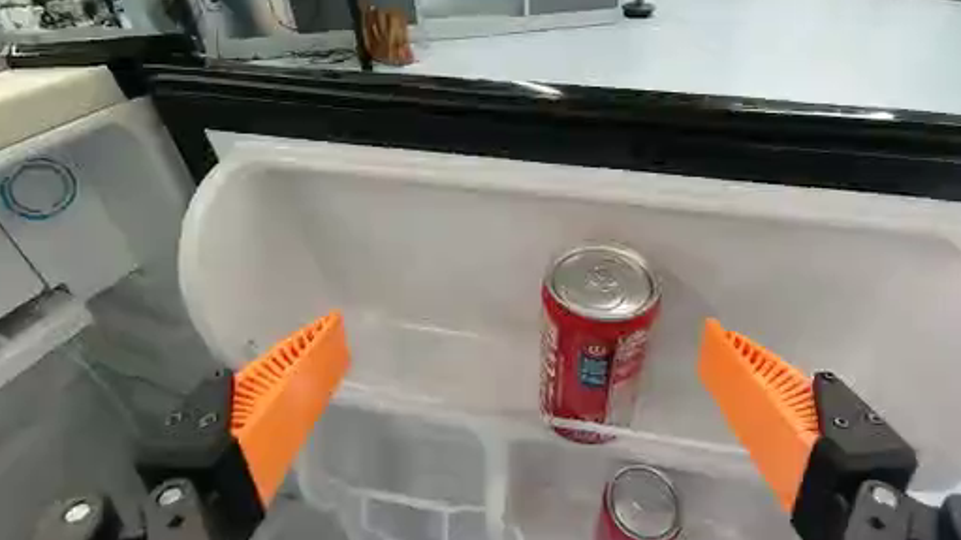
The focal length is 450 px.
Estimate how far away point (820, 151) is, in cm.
18.6
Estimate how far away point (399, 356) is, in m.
0.287
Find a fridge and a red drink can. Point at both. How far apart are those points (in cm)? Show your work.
Fridge: at (882, 247), depth: about 20.0 cm
Red drink can: at (598, 286), depth: about 21.0 cm
Gap across the image: about 12.8 cm
Depth gap = 21.0 - 20.0 = 1.0 cm
Total distance = sqrt(gap across the image^2 + depth gap^2) = sqrt(12.8^2 + 1.0^2) = 12.8 cm
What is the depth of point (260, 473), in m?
0.122
